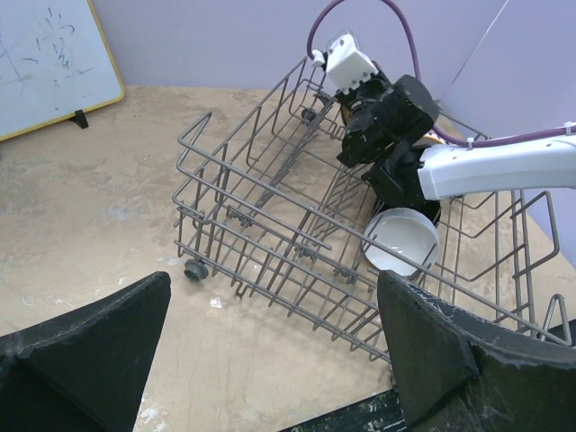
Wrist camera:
distance from camera to the rack seen at (x=315, y=319)?
[A] 278 mm [B] 896 mm [C] 155 mm [D] 499 mm
Answer: D
Please identify which of the spot at (x=75, y=123) and the spot at (x=169, y=358) is nearest the camera.
[A] the spot at (x=169, y=358) [B] the spot at (x=75, y=123)
Answer: A
Distance from camera: which is greater, the spot at (x=202, y=59) or the spot at (x=79, y=244)?
[A] the spot at (x=202, y=59) [B] the spot at (x=79, y=244)
Answer: A
Relative to the camera, is the spot at (x=319, y=47) nearer than the spot at (x=123, y=37)?
[A] Yes [B] No
Answer: B
Straight-line distance, the spot at (x=75, y=123) to the rack seen at (x=315, y=319)?
[A] 844 mm [B] 1300 mm [C] 548 mm [D] 356 mm
Answer: C
